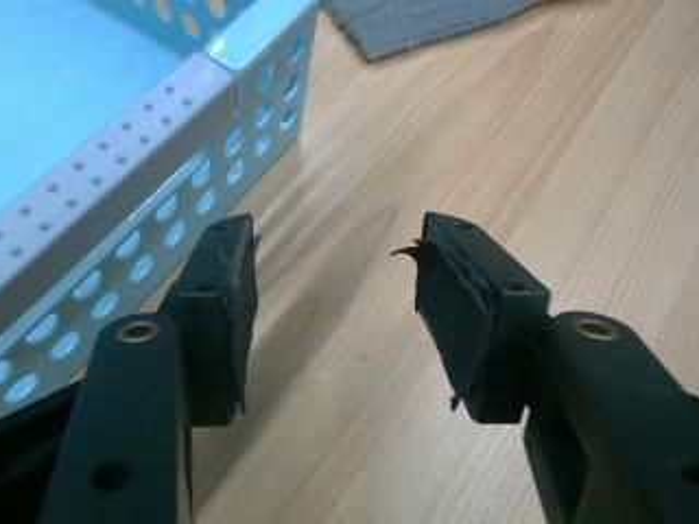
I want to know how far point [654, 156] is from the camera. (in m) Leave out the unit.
0.217
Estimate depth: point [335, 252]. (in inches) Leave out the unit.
6.9
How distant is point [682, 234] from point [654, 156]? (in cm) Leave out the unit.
3.9
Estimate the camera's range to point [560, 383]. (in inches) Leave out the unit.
2.9
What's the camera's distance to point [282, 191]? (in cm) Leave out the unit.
18.2
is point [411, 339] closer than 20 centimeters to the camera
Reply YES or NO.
YES
